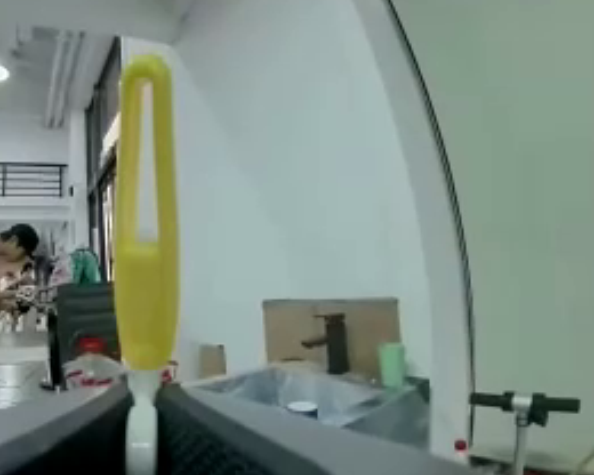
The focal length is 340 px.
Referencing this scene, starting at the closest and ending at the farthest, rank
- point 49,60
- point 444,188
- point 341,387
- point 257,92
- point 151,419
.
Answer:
point 151,419
point 341,387
point 444,188
point 257,92
point 49,60

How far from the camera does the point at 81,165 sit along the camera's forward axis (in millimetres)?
4588

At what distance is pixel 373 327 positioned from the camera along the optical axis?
1041 millimetres

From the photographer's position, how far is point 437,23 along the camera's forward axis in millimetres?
1026

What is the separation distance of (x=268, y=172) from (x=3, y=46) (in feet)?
15.882

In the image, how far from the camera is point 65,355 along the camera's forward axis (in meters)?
1.452

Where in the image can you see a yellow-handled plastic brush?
(147,208)

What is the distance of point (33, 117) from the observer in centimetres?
435.4

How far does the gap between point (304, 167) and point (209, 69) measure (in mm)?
845

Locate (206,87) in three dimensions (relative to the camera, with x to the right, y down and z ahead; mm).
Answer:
(-427, -778, 1657)

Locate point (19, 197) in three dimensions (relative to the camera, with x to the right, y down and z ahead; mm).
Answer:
(-4294, -613, 4212)

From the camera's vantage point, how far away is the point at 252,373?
1072 mm

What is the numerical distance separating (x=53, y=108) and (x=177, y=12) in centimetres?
420.2

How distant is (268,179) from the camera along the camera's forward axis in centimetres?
140.0

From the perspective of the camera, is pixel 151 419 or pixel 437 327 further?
pixel 437 327

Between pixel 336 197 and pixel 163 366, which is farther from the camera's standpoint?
pixel 336 197

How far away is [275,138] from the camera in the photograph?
4.433 feet

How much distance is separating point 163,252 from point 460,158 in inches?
43.99
